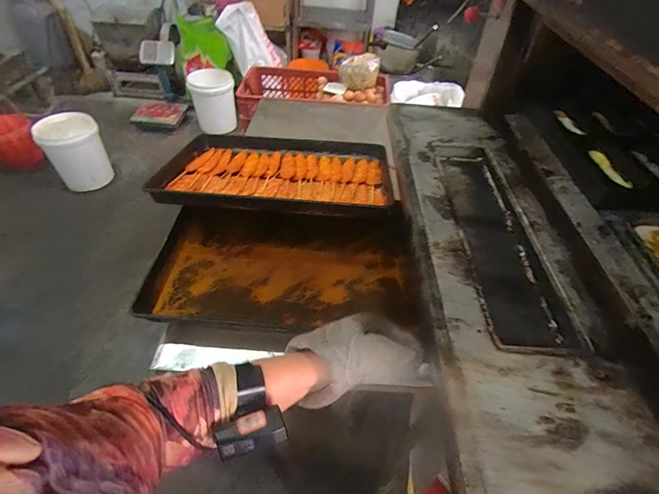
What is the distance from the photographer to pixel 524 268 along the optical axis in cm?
64.4

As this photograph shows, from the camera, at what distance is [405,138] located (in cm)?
85.5

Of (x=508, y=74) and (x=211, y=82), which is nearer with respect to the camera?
(x=508, y=74)

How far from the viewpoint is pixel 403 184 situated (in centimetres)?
76.2

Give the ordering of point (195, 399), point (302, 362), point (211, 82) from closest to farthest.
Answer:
point (195, 399) → point (302, 362) → point (211, 82)

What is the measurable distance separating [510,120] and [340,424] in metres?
1.041

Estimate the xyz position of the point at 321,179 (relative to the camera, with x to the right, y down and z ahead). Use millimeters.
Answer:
(-22, -194, 1010)

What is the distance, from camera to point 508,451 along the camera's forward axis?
39.8cm

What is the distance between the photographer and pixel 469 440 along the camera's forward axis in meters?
0.404

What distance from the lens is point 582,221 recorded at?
2.219ft

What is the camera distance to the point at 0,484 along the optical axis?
0.515ft

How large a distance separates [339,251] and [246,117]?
1.077 meters

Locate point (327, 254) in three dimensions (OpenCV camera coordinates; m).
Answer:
(-0.006, 0.018, 0.866)

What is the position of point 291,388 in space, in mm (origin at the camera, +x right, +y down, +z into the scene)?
(-44, 164, 413)

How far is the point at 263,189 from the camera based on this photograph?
93.8 centimetres

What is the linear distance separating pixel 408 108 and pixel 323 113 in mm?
634

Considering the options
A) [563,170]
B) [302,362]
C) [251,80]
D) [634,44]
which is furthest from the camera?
[251,80]

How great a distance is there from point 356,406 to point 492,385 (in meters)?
0.776

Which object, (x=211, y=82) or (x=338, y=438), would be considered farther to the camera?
(x=211, y=82)

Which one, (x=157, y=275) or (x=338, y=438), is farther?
(x=338, y=438)

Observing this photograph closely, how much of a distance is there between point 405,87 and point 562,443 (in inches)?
63.05

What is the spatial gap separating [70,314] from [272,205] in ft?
4.040

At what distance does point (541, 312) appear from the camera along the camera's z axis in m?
0.584
